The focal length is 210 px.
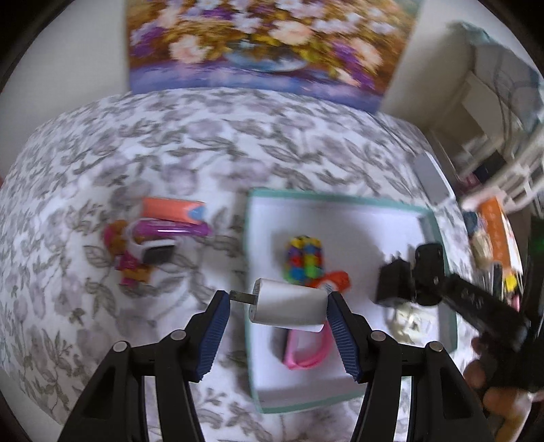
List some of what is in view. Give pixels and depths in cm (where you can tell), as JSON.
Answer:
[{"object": "orange case", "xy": [173, 211], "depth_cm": 19.5}, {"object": "white plug adapter", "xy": [289, 306], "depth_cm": 10.4}, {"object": "pink band", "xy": [304, 352]}, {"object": "purple pen", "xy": [170, 230], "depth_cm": 19.2}, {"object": "multicoloured block toy", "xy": [303, 260], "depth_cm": 19.6}, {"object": "teal-rimmed white tray", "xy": [250, 245]}]

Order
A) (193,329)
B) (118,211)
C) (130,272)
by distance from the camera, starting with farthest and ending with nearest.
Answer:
(118,211) → (130,272) → (193,329)

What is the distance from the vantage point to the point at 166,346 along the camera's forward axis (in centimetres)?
6.5

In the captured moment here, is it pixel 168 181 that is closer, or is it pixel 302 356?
pixel 302 356

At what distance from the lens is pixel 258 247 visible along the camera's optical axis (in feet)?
0.75

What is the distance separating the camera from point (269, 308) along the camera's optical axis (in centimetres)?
10.2

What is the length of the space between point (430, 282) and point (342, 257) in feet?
0.36

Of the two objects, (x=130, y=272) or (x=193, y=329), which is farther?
(x=130, y=272)

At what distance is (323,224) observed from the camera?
0.25 m

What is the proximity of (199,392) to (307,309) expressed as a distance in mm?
160

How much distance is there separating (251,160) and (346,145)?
6.87 inches

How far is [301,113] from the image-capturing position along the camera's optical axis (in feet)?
1.09

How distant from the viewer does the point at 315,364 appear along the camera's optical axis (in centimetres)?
17.6

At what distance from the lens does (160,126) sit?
0.28m

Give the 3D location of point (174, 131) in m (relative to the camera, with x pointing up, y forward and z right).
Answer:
(0.165, 0.260, -0.153)

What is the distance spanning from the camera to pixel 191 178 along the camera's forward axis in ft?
0.81

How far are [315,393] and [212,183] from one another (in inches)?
10.84

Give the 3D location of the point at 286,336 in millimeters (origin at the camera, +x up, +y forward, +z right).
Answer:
(-98, 197, 11)
